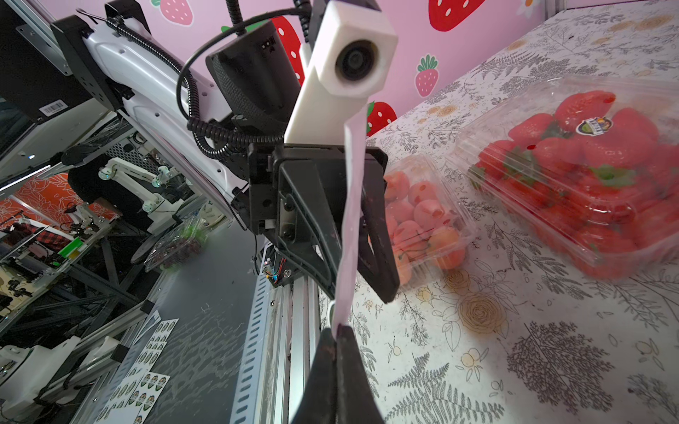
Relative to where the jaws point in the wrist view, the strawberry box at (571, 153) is 3 cm up.
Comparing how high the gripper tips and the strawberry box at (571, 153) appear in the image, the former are lower.
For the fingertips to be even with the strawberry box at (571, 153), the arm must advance 16 cm.
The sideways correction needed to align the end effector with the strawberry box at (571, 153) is 22 cm to the right.
